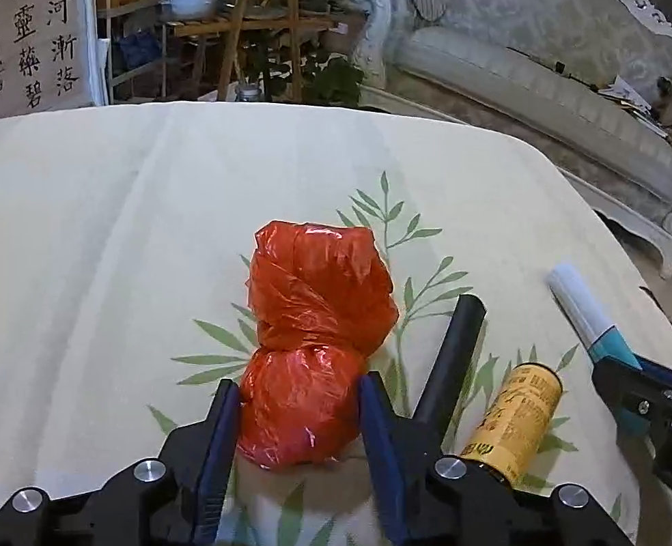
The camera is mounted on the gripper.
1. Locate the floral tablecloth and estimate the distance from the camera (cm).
54,211, 18.2 cm
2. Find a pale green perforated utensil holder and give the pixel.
not in the image
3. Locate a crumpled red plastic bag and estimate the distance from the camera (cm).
317,334, 12.6 cm
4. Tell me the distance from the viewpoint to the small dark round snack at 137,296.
small dark round snack not found
